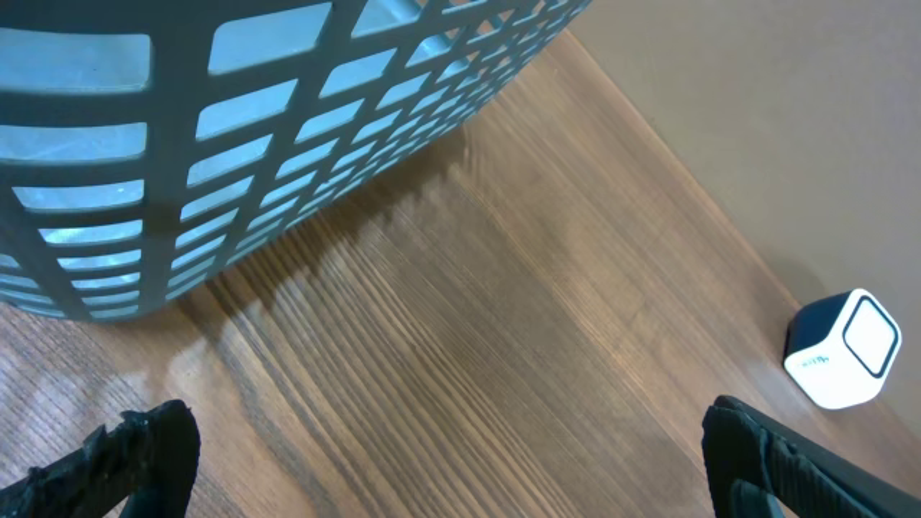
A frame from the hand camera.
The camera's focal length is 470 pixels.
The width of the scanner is 13.8 cm.
